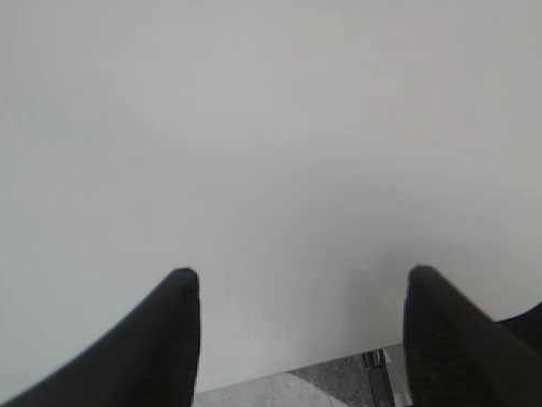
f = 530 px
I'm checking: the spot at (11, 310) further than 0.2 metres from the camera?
Yes.
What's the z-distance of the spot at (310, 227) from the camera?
0.337 metres.
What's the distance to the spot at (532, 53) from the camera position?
0.314 metres.
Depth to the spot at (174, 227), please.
0.347 metres.
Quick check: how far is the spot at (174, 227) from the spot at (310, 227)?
0.087 metres.
